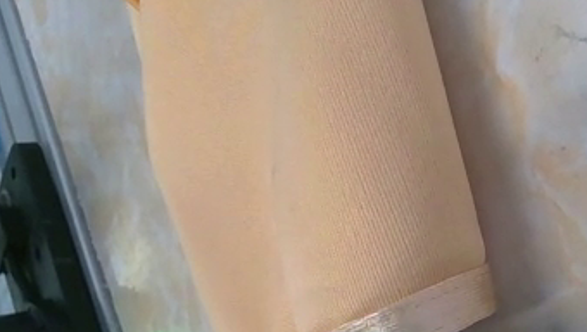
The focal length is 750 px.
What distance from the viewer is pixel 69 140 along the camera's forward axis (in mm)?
305

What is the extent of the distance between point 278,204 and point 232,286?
3.7 centimetres

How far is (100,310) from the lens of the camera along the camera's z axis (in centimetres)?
28.9

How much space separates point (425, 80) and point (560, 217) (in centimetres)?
3.2

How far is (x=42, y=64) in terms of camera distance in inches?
12.74

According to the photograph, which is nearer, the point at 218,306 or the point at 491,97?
the point at 491,97

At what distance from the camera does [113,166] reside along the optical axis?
0.884 ft

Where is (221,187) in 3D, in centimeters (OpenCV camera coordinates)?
(-1.6, 0.5, 16.9)

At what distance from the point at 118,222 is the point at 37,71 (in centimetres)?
9.4

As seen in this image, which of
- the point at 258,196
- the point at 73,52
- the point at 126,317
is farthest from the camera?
the point at 73,52

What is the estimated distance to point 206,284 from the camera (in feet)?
0.587

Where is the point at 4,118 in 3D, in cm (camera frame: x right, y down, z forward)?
(-13.6, -2.1, 36.8)

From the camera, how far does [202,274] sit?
0.589 ft

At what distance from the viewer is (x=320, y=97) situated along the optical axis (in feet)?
0.427

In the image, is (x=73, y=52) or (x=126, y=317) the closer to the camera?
(x=126, y=317)

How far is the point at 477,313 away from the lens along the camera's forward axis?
0.123 meters

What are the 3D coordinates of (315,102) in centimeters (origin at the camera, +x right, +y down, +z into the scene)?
(0.4, -1.0, 13.1)

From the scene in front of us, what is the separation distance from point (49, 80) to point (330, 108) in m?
0.217

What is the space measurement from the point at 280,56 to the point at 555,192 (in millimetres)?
55

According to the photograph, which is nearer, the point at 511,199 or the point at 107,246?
the point at 511,199

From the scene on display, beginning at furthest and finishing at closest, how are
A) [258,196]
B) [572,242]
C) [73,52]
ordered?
[73,52]
[258,196]
[572,242]

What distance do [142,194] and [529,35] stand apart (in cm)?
16.0

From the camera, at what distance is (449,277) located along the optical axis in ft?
0.396
